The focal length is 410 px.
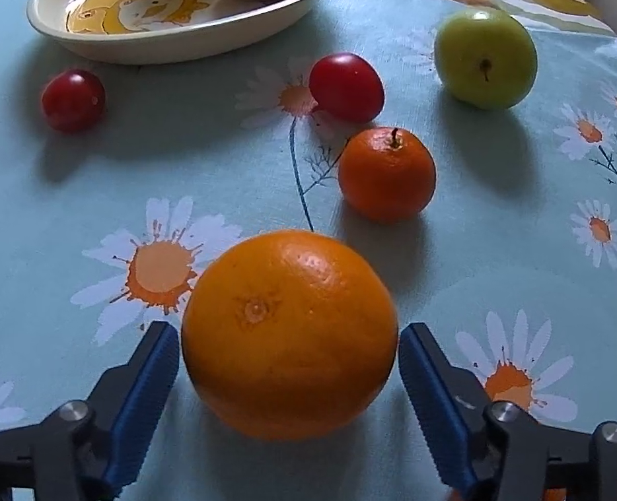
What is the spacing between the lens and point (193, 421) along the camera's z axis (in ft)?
0.39

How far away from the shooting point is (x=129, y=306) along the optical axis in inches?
5.28

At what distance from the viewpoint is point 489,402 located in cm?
8.1

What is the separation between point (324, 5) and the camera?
0.742 feet

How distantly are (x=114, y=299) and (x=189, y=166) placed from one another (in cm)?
6.4

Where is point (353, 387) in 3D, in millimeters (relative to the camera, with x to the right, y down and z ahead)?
(11, 33, 93)

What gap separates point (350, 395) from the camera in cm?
9.3

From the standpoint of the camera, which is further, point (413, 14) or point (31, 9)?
point (413, 14)

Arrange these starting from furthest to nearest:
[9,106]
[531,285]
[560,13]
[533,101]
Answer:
[560,13]
[533,101]
[9,106]
[531,285]

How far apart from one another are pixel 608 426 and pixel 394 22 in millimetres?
241

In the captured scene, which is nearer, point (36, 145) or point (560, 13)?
point (36, 145)

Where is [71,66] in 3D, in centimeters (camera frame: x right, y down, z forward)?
(-13.7, -10.6, 19.0)

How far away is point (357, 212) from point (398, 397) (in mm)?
72

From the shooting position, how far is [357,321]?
94 millimetres

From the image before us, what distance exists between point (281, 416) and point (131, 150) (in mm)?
132

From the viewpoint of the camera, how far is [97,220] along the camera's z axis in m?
0.15

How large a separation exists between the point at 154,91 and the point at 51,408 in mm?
153

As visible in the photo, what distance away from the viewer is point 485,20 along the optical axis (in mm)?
157

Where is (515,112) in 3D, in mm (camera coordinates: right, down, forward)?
(116, -75, 195)

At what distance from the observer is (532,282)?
15.0 centimetres

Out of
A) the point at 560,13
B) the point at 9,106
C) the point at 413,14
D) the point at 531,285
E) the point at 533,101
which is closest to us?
the point at 531,285

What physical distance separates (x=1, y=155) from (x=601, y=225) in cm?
30.8
